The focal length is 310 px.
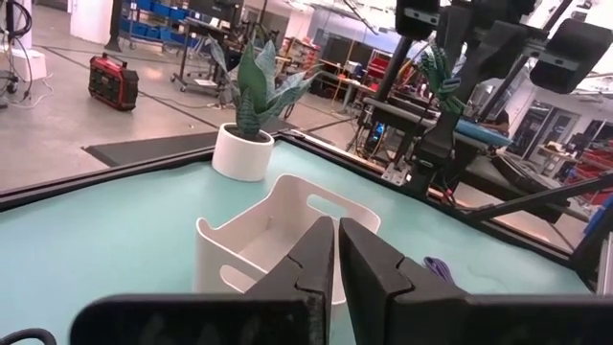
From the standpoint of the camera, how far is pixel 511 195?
1060mm

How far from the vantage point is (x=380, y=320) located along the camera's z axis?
0.215 ft

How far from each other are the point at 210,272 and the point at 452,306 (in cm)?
25.4

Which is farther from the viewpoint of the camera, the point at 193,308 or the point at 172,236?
the point at 172,236

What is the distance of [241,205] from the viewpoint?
0.468 metres

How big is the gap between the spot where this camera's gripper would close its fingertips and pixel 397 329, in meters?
0.054

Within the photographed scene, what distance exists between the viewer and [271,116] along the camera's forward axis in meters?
0.563

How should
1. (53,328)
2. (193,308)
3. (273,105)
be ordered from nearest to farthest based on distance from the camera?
(193,308) < (53,328) < (273,105)

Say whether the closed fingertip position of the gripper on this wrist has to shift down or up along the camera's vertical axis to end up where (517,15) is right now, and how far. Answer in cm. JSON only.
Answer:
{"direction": "up", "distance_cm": 16.1}

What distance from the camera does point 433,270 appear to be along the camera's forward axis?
48.9 cm

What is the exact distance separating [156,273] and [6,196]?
0.189 metres

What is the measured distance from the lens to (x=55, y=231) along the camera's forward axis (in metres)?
0.313

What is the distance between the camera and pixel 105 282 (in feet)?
0.907

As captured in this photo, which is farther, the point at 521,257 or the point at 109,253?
the point at 521,257

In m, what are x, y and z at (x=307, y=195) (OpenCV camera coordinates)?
(-0.002, 0.027, 0.438)

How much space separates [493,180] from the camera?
1.120 meters

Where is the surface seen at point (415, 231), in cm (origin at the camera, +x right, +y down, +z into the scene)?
(21.2, 11.2, 62.1)

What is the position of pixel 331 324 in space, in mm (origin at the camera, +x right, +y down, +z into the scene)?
(22, 145, 301)

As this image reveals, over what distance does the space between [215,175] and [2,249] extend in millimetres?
281

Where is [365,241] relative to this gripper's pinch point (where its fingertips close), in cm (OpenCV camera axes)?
(0.5, -0.1, -2.5)

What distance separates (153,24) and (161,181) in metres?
4.504

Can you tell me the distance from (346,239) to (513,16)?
296 millimetres

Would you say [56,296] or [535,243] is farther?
[535,243]

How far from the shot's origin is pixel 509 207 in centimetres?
74.7

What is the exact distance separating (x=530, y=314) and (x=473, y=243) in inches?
27.87

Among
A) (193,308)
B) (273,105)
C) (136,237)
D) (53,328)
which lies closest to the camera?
(193,308)

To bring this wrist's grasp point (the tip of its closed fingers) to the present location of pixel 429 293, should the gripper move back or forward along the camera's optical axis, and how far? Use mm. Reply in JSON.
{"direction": "back", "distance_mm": 52}
